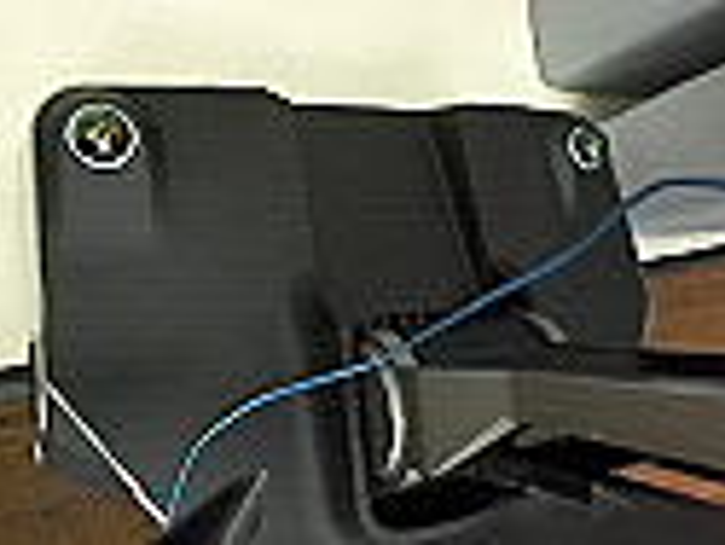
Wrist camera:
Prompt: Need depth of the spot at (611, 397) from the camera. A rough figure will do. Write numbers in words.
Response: two hundred forty-seven millimetres

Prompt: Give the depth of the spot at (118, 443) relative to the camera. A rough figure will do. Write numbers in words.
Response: three hundred eighty-one millimetres

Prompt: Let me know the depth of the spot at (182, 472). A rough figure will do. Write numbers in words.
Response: three hundred eighty-five millimetres

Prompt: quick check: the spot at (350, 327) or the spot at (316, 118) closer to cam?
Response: the spot at (350, 327)

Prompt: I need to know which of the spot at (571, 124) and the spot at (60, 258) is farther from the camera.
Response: the spot at (571, 124)

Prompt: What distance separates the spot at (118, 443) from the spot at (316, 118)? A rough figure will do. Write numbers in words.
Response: three hundred sixty-five millimetres

